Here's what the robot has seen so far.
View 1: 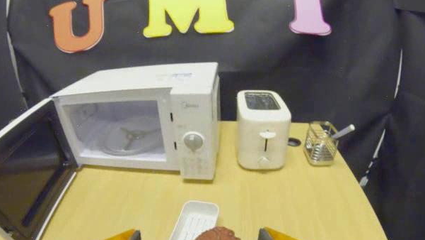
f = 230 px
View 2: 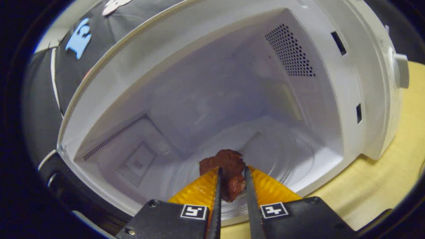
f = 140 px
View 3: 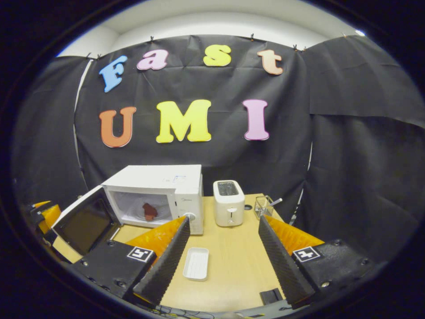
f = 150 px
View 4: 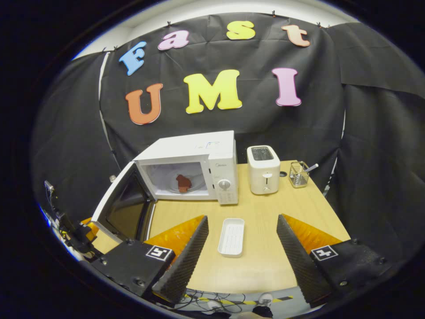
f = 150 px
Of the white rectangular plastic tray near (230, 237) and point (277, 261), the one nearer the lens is point (277, 261).
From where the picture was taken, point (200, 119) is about 35 inches away.
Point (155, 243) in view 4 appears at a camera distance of 3 inches.
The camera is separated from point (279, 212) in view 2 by 2 inches.
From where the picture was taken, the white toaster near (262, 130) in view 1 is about 20 inches away.
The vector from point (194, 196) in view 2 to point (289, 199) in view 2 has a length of 3 inches.
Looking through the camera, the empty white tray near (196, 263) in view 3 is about 14 inches away.
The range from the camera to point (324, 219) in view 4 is 14 inches.
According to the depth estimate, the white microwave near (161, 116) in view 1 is 19 inches from the camera.
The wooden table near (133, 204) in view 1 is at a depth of 17 inches.
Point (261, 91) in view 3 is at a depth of 32 inches.
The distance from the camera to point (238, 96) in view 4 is 31 inches.
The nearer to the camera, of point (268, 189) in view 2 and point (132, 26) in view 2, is point (268, 189) in view 2.
